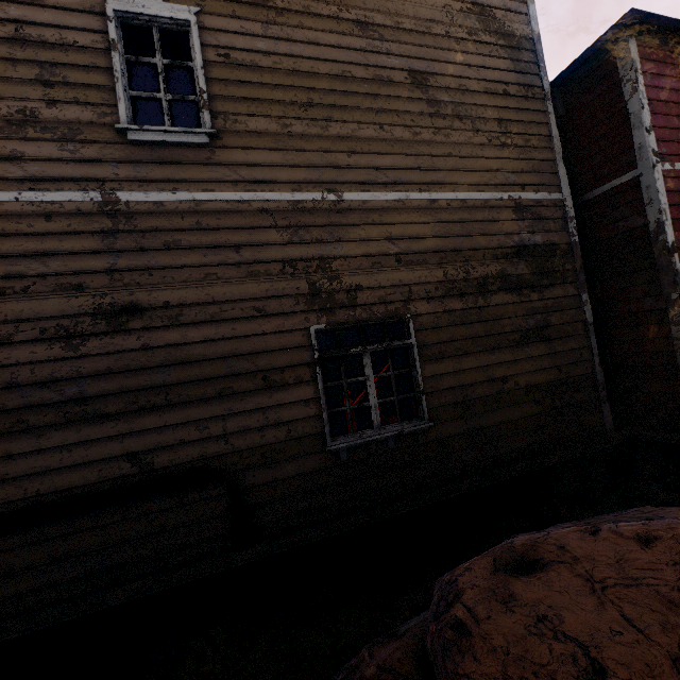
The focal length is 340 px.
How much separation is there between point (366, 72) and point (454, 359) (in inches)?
166

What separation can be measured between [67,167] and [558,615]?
5.32 metres

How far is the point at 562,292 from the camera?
5.49 m

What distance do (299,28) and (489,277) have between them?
4292mm

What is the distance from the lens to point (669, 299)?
196 inches

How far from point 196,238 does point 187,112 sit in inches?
231

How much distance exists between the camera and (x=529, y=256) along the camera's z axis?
5.37 metres

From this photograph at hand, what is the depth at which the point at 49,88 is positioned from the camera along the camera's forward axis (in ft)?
11.8

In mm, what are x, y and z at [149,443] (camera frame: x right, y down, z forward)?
(-2008, 1091, 3580)

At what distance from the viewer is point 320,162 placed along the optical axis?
4434mm

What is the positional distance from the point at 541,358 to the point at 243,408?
4455 mm

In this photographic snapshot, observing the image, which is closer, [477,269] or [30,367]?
[30,367]

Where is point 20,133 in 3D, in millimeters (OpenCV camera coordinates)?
(-3268, -2115, 3480)

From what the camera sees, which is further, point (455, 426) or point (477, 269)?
point (477, 269)

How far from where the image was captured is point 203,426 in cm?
376

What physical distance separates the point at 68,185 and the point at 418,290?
420 cm

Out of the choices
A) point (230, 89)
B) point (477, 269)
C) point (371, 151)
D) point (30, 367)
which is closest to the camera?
point (30, 367)

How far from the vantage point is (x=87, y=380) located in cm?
348

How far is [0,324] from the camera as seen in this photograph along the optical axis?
3305 mm

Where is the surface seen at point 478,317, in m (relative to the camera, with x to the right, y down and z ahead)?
(2.02, -0.33, 4.96)

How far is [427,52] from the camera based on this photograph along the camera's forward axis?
16.8 feet

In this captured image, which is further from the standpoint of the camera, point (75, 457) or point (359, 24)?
point (359, 24)

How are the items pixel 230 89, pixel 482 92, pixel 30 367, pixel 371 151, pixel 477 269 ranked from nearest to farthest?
pixel 30 367 < pixel 230 89 < pixel 371 151 < pixel 477 269 < pixel 482 92
